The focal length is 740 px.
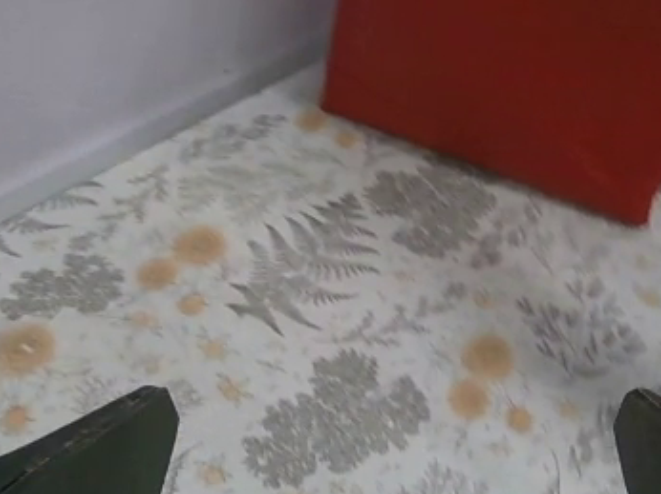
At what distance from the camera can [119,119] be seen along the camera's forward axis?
672mm

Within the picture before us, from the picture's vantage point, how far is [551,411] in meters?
0.514

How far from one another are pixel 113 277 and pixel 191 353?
0.091 meters

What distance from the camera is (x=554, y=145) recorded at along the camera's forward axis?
23.74 inches

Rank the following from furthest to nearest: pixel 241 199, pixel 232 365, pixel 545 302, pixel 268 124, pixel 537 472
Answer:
pixel 268 124 > pixel 241 199 > pixel 545 302 > pixel 232 365 > pixel 537 472

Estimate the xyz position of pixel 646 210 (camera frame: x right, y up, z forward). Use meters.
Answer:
(0.272, 0.032, 0.620)

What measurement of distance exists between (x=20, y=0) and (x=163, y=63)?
0.475 feet

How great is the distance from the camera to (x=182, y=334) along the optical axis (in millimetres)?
539

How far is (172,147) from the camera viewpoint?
66.4cm

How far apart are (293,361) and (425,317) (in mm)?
107

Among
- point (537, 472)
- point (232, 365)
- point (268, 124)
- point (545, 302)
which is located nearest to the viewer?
point (537, 472)

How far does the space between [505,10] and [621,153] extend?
153 millimetres

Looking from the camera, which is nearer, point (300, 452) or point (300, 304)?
point (300, 452)

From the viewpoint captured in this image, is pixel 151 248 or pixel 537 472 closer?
pixel 537 472

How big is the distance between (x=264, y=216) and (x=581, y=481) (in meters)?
0.321

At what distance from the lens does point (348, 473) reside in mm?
476

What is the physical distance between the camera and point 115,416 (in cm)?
12.8

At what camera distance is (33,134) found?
0.616 metres

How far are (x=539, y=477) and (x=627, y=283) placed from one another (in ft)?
0.665

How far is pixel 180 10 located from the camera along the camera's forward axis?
25.56 inches

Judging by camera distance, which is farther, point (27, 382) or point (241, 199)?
point (241, 199)

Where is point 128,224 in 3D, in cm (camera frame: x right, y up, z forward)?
(-15.6, 1.7, 60.5)

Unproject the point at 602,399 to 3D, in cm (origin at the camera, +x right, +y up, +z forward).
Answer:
(20.0, -11.2, 52.2)
